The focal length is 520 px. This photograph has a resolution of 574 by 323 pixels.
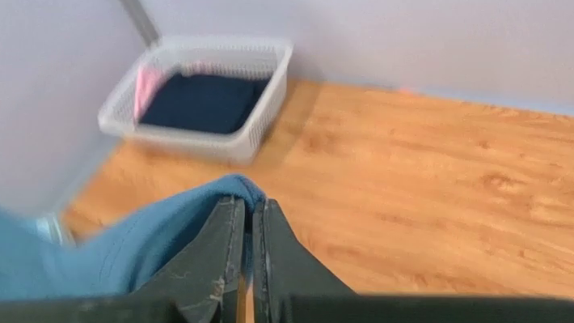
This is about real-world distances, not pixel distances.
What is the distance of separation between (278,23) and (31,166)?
22.61 inches

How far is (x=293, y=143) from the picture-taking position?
96.7 centimetres

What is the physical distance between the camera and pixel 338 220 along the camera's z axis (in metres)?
0.831

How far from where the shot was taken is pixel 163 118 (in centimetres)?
103.5

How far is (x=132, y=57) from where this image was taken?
1.193 metres

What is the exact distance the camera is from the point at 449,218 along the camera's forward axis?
0.782 meters

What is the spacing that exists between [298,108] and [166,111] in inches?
10.53

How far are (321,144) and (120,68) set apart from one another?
0.527 metres

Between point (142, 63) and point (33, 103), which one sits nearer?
point (33, 103)

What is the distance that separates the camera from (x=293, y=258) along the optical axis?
0.097 m

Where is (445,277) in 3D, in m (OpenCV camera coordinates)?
(0.212, 0.156, 0.727)

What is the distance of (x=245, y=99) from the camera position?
3.389 feet

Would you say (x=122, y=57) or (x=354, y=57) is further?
(x=122, y=57)

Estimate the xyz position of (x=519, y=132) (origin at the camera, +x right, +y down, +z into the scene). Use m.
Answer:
(0.365, -0.047, 0.848)

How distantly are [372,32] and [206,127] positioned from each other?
1.163 ft

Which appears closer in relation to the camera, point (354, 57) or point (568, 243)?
point (568, 243)

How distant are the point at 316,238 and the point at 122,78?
2.085 ft

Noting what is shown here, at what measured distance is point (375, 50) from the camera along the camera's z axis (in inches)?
36.93

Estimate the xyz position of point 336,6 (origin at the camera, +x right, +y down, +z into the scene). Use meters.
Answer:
(0.084, -0.267, 0.899)

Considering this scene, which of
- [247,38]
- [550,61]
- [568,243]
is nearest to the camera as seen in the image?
[568,243]

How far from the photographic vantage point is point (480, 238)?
74.8 cm

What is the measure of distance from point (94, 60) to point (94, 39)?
0.045 m

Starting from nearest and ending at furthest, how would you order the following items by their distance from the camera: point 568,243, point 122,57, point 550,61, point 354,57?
point 568,243 → point 550,61 → point 354,57 → point 122,57
